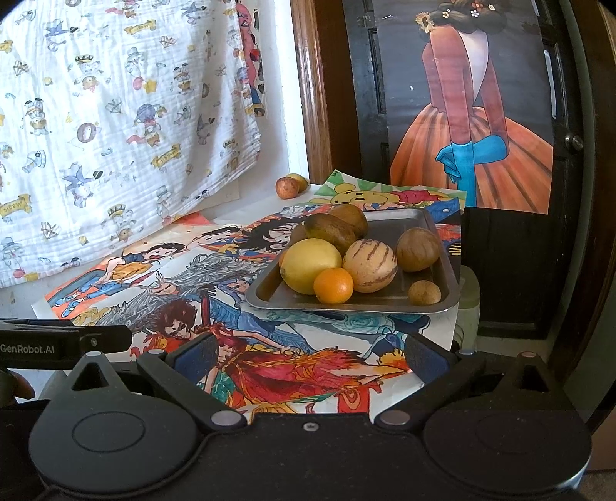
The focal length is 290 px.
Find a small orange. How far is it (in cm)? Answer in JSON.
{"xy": [333, 285], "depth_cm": 24.1}
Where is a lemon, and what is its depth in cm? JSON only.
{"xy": [310, 265], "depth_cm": 26.2}
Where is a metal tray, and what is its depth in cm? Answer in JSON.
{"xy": [439, 305], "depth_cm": 21.9}
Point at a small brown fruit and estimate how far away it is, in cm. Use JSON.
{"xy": [424, 293], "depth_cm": 22.6}
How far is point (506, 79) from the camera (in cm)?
61.3
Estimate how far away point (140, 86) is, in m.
0.373
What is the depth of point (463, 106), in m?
0.721
